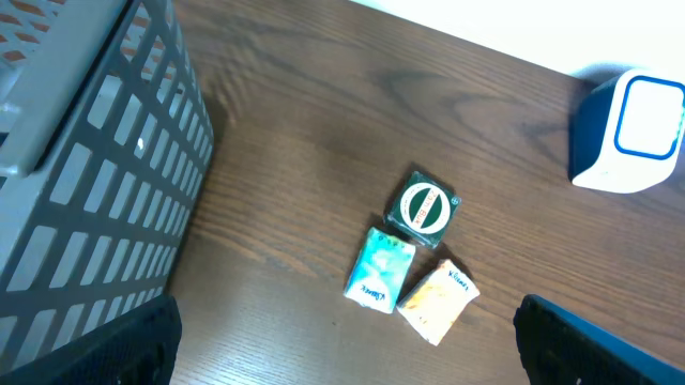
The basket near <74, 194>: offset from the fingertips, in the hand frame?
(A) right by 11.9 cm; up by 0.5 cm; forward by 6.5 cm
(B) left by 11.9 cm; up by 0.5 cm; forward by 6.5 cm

(B) left by 11.9 cm; up by 0.5 cm; forward by 6.5 cm

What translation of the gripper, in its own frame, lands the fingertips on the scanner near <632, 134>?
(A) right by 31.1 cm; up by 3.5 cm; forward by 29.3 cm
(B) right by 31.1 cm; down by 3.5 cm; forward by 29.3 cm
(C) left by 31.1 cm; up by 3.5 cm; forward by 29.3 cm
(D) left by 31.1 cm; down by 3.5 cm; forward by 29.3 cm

(B) right by 31.1 cm; down by 3.5 cm; forward by 29.3 cm

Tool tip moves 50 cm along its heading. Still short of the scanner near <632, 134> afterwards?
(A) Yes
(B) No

(B) No

